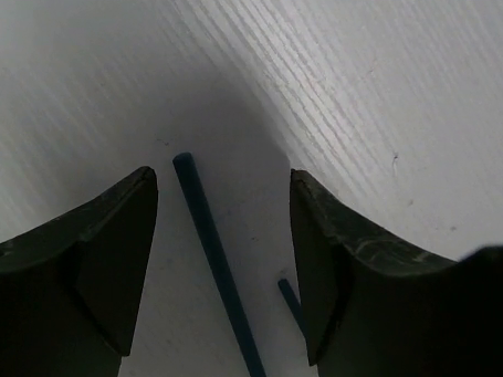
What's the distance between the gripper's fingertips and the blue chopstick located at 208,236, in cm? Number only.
2.7
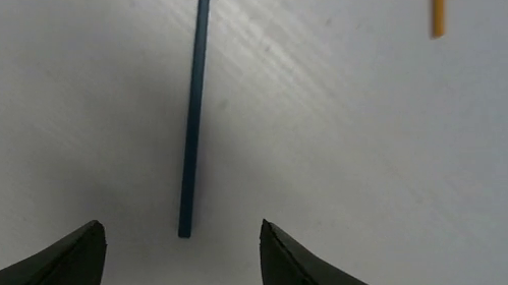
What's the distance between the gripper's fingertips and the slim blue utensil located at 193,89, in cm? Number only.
7.6
